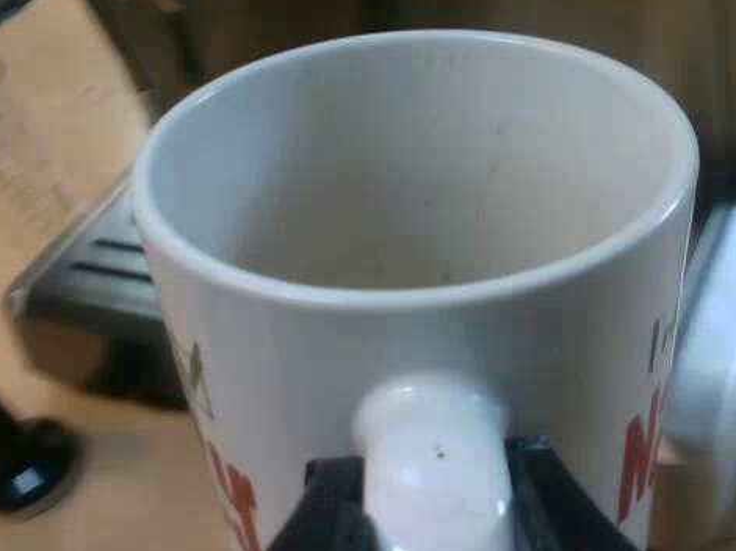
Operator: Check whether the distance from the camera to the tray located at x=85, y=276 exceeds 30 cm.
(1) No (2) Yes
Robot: 2
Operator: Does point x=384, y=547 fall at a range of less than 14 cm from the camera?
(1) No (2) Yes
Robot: 2
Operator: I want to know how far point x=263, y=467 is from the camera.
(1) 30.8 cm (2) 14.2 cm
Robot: 2
